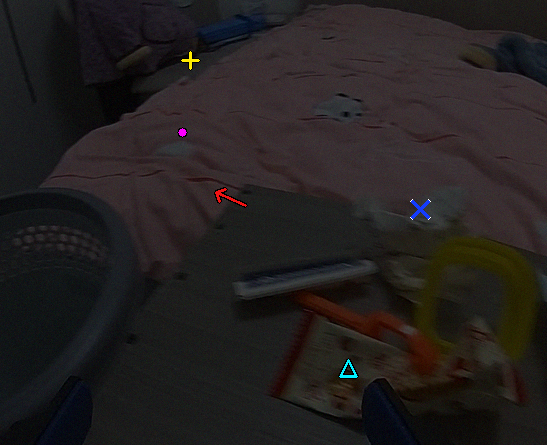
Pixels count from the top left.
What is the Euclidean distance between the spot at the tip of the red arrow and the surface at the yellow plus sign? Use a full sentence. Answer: As the crow flies, the spot at the tip of the red arrow to the surface at the yellow plus sign is 1094 millimeters.
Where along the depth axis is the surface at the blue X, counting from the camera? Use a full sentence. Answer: The distance between the lens and the surface at the blue X is 240 millimeters.
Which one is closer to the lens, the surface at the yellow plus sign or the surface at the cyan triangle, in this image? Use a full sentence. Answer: Of the surface at the yellow plus sign and the surface at the cyan triangle, the shallower in depth is the surface at the cyan triangle.
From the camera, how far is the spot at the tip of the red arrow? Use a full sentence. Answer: From where the picture was taken, the spot at the tip of the red arrow is about 497 millimeters away.
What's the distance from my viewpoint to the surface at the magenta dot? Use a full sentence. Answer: The range from the camera to the surface at the magenta dot is 634 millimeters.
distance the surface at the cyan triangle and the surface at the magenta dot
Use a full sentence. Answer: The distance separating the surface at the cyan triangle and the surface at the magenta dot is roughly 528 millimeters.
